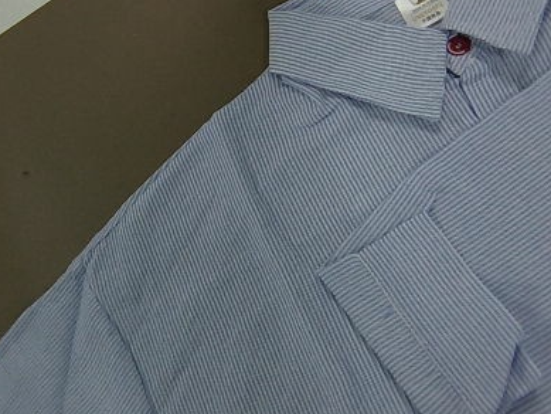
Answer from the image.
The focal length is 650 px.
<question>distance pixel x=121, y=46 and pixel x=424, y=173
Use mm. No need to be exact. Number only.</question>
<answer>227</answer>
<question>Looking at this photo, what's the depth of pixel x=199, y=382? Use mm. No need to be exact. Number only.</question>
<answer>391</answer>
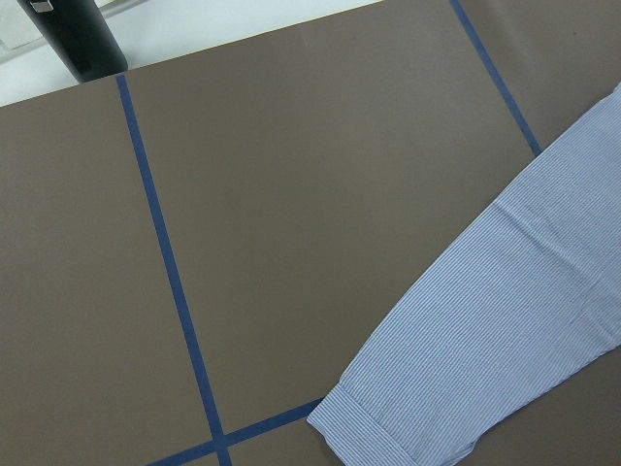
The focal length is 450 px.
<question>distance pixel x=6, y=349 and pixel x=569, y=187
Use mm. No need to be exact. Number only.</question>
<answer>574</answer>
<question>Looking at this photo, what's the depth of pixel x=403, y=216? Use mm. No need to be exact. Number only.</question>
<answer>458</answer>
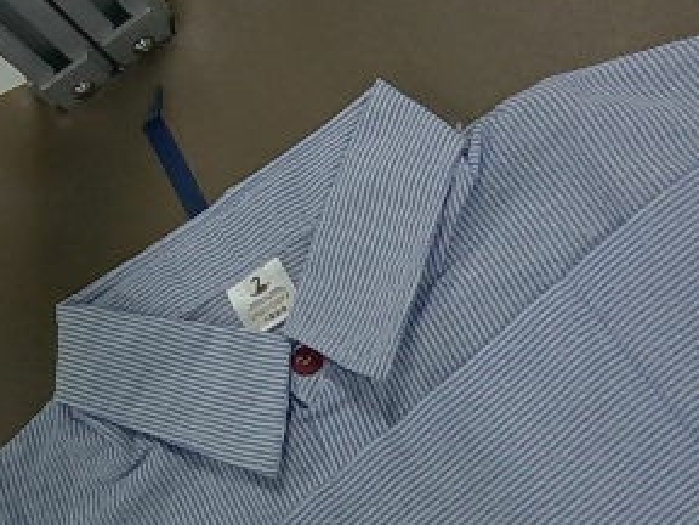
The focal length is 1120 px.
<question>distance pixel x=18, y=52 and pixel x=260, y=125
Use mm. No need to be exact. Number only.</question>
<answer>104</answer>
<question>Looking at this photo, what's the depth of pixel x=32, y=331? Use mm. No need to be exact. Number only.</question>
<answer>480</answer>
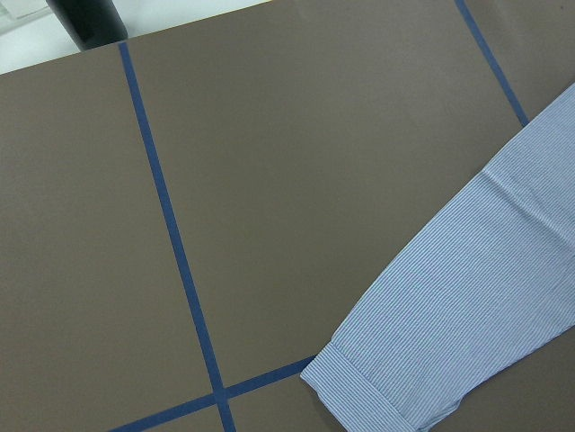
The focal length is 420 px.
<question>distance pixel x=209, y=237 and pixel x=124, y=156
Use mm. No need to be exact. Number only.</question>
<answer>128</answer>
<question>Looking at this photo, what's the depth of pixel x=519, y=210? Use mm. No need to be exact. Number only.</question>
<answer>436</answer>
